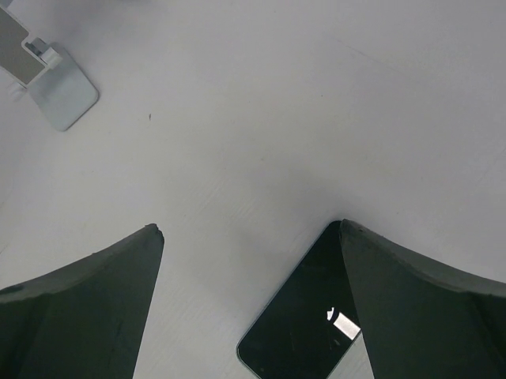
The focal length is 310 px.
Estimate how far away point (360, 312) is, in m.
0.13
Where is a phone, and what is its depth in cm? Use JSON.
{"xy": [306, 329], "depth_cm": 25.2}
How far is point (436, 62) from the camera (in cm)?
27.9
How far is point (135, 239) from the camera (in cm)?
12.1
